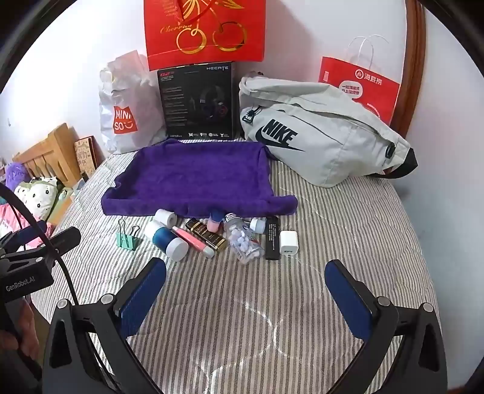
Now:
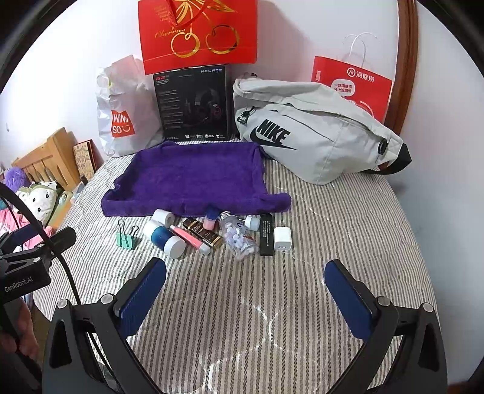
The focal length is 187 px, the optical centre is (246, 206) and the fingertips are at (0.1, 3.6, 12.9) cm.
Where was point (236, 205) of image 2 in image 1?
[241, 207]
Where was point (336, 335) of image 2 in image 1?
[341, 341]
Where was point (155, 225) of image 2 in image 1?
[157, 226]
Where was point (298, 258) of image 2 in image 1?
[304, 262]
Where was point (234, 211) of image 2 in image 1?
[239, 213]
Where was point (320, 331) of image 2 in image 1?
[325, 337]
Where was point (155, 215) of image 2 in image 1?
[157, 215]
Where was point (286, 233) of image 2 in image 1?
[293, 237]
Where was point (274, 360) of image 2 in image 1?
[279, 366]
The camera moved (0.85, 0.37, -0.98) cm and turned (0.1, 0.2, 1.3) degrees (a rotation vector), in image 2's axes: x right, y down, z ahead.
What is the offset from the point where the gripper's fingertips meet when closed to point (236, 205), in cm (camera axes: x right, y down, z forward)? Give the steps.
In image 1: (241, 207)
Lens distortion: small
Corrected for the turn = (241, 207) rotated by (-0.1, -0.2, -1.3) degrees = (240, 207)
Disparity in x = 240 - 236 = 4 px, too small to triangulate
Estimated depth ≈ 31.4 cm
Right of the camera ≈ -1.6 cm
Down from the camera ≈ 0.0 cm
Offset = (right, down, depth) - fingertips = (-1.6, 0.0, 31.4) - (0.1, 3.6, 12.9) = (-1.7, -3.6, 18.5) cm
If I closed now, would that point be between the fingertips? no
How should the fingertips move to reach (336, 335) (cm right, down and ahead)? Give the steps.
In image 1: (341, 341)
Lens distortion: too large to triangulate
Estimated depth ≈ 18.9 cm
Right of the camera ≈ 12.5 cm
Down from the camera ≈ 17.8 cm
Offset = (right, down, depth) - fingertips = (12.5, 17.8, 18.9) - (0.1, 3.6, 12.9) = (12.4, 14.2, 6.0) cm
If I closed now, would that point be between the fingertips? no
